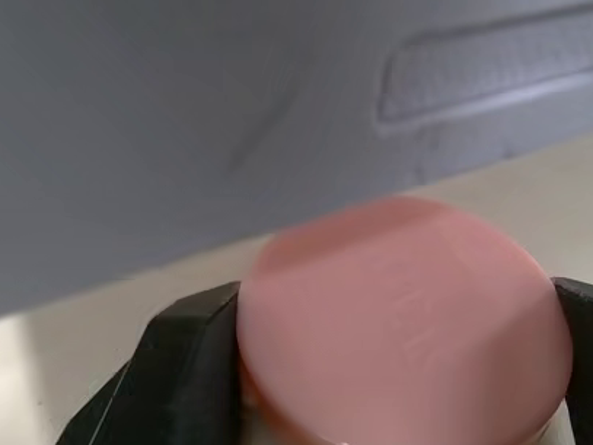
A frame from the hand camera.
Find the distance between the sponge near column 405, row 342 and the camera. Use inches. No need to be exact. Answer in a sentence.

The sponge near column 405, row 342 sits about 3 inches away.

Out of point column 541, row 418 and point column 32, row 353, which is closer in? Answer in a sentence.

Point column 541, row 418 is nearer.

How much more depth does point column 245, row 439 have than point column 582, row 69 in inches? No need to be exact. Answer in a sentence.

That's about 1 inch.

